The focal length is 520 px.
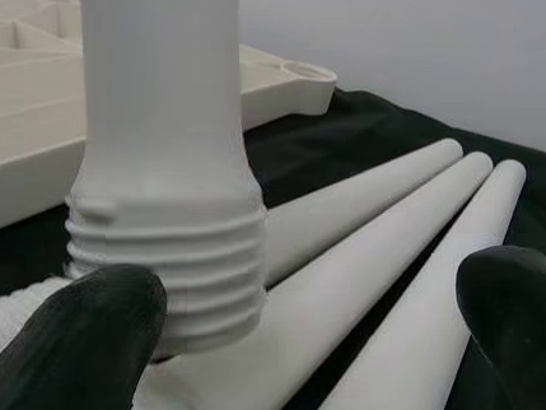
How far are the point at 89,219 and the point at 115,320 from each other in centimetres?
3.3

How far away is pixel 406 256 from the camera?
0.827 feet

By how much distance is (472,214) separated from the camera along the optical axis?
303 millimetres

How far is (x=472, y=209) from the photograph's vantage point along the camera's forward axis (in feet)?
1.029

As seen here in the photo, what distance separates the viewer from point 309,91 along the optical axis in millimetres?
467

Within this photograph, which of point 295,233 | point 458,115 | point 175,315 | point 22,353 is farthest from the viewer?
point 458,115

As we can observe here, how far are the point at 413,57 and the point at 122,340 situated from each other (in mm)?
487

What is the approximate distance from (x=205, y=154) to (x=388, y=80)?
44.7 centimetres

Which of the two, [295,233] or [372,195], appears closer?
[295,233]

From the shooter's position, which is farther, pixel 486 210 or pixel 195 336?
pixel 486 210

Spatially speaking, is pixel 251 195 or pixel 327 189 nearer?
pixel 251 195

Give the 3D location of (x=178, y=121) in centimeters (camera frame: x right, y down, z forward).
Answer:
(-2.0, -1.8, 10.9)

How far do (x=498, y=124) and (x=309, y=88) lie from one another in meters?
0.174

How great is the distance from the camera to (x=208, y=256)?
0.107 meters

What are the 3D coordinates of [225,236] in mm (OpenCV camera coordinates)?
(-10, 7, 109)

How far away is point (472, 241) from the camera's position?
0.262m

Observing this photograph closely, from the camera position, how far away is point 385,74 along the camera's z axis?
20.68 inches

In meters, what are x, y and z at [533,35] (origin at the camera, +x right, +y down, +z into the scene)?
(0.221, -0.144, 0.444)

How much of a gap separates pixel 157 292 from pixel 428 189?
0.869ft

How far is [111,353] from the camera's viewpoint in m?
0.071

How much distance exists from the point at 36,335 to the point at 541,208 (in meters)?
0.407

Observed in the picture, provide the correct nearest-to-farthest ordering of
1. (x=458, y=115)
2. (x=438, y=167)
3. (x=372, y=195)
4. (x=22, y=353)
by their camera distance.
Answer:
(x=22, y=353) → (x=372, y=195) → (x=438, y=167) → (x=458, y=115)

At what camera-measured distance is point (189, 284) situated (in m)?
0.104
